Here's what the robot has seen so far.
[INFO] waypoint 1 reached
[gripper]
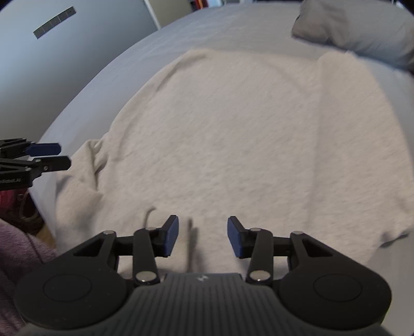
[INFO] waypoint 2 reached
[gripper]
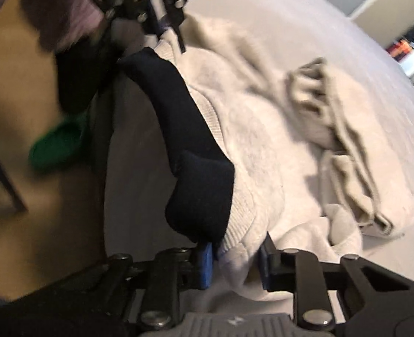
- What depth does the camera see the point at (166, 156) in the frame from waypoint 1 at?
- 0.281 m
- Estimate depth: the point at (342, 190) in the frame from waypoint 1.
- 0.179 m
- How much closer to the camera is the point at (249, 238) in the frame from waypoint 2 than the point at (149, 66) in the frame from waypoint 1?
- 0.401 m
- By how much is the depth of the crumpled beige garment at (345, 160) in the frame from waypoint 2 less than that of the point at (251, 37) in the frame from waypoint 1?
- 0.183 m
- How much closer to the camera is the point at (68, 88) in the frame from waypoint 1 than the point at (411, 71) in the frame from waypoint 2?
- 1.480 m
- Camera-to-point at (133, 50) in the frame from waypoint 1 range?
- 0.767 m
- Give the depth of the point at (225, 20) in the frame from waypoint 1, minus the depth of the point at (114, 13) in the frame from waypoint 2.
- 0.472 m
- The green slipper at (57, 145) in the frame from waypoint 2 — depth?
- 0.658 m
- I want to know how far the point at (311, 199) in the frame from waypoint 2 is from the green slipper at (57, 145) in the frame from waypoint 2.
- 0.639 m
